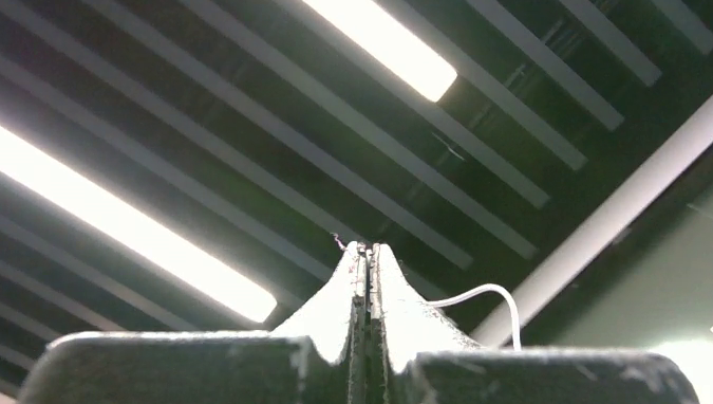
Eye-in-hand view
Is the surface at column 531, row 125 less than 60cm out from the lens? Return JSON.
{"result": false}
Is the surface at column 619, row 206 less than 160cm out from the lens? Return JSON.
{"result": true}
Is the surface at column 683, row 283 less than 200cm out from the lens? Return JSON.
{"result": true}
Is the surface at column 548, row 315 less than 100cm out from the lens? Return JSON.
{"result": false}
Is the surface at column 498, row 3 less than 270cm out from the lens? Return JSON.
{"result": true}
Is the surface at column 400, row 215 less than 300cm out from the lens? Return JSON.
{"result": true}
